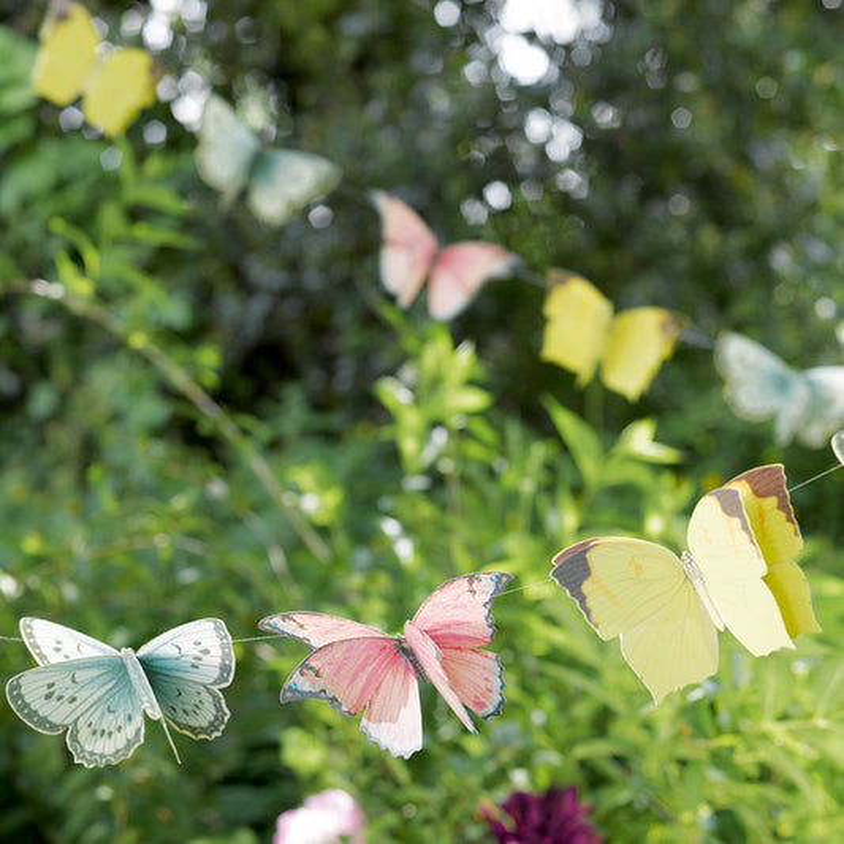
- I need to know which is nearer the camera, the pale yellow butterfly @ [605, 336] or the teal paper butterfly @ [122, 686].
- That's the teal paper butterfly.
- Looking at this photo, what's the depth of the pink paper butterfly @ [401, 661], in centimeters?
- The pink paper butterfly @ [401, 661] sits about 76.3 cm away.
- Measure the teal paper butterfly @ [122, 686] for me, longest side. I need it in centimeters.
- About 10.1 cm.
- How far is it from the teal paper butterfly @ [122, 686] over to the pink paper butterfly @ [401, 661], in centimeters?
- Roughly 12.6 cm in a straight line.
